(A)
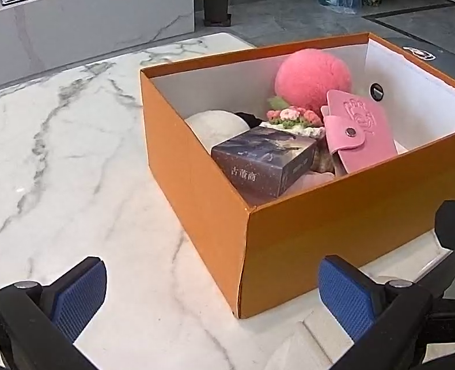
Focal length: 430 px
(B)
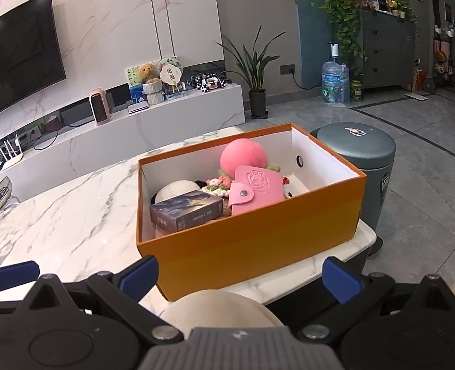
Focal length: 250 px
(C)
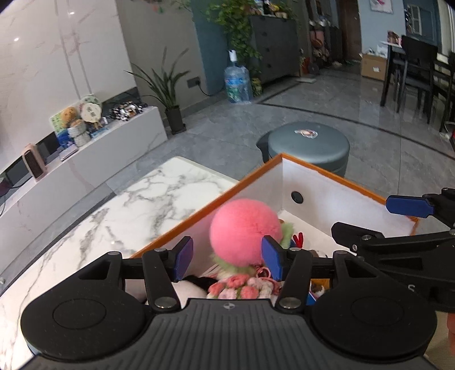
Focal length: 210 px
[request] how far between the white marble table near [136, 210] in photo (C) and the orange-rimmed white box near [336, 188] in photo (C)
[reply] 38.3 centimeters or so.
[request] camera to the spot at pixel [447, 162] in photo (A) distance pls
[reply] Roughly 33.5 centimeters from the viewpoint.
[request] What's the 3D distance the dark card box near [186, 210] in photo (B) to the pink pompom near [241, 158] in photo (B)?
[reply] 14.1 centimeters
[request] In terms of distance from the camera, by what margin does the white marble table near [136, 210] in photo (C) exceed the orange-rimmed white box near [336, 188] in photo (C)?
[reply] The gap is 17.1 centimeters.
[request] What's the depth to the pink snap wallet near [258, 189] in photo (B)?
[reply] The camera is 36.5 centimeters from the pink snap wallet near [258, 189] in photo (B).
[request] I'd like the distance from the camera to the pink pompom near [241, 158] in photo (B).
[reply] Depth: 41.7 centimeters.
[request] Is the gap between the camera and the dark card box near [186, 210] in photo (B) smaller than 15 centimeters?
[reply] Nope.
